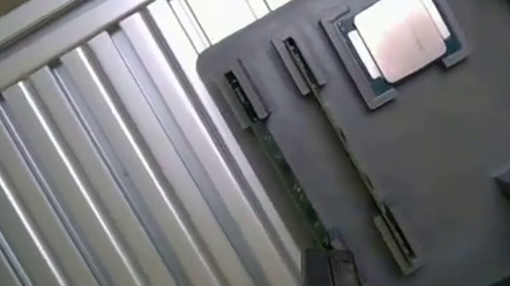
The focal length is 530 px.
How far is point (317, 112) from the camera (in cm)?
30.3
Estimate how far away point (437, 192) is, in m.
0.302
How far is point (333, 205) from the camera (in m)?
0.304
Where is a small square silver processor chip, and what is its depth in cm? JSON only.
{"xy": [400, 30], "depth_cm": 28.6}
